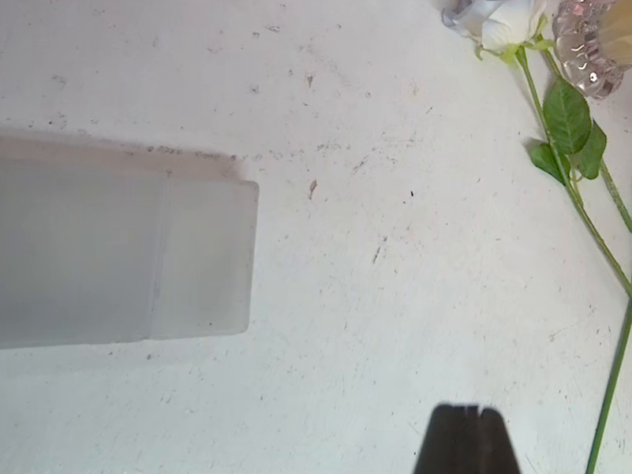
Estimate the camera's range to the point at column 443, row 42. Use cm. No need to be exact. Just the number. 37
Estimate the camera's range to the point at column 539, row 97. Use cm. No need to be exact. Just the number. 40
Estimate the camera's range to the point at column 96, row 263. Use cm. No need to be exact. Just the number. 27
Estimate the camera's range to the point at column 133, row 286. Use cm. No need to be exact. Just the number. 27
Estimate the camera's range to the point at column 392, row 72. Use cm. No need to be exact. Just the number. 35
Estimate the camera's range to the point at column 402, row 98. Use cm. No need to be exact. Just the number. 35
